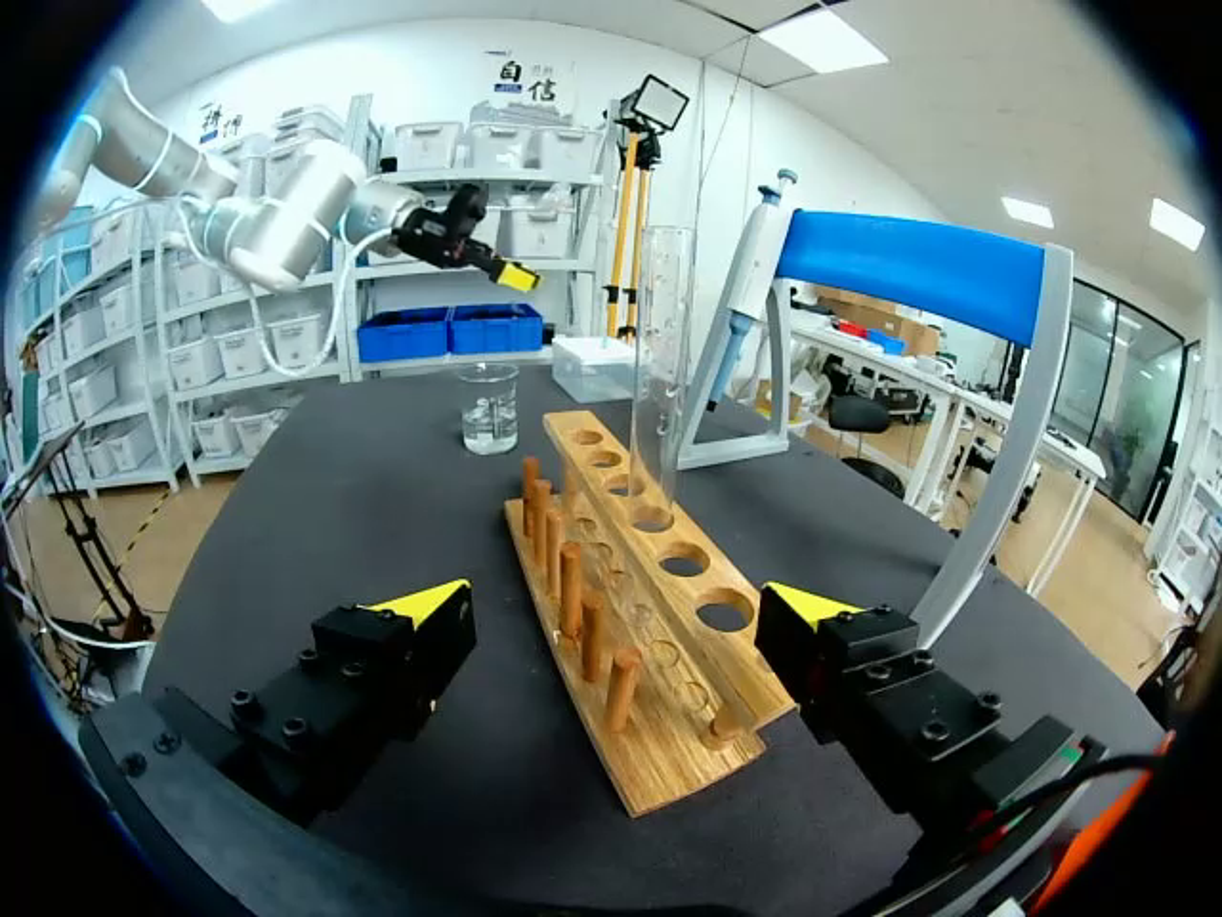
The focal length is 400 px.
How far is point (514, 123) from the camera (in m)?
1.661
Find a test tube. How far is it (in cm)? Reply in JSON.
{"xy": [669, 258], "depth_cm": 13.3}
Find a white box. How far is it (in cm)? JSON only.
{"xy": [422, 144], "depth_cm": 118.1}
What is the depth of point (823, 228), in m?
0.260
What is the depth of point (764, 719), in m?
0.094
